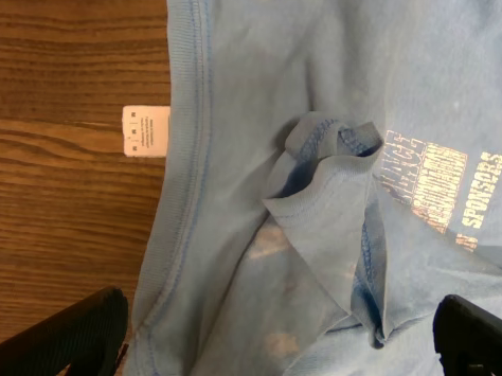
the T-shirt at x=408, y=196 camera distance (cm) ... 19
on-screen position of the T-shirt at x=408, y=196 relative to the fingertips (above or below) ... above
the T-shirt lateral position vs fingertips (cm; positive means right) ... 7
